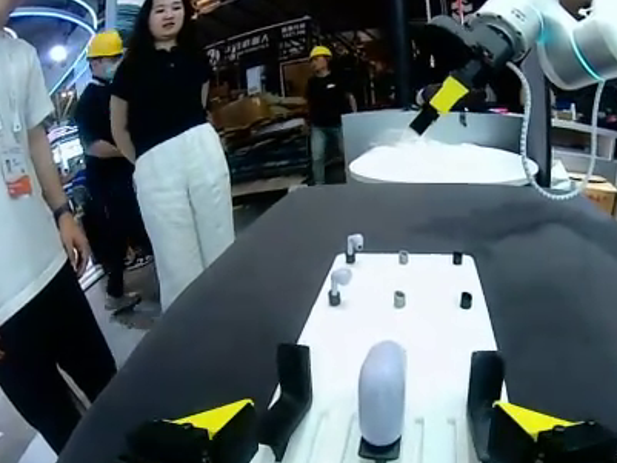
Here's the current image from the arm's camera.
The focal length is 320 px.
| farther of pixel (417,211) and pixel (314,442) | pixel (417,211) |
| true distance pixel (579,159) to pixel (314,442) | 2.586 metres |
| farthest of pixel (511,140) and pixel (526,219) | pixel (511,140) |
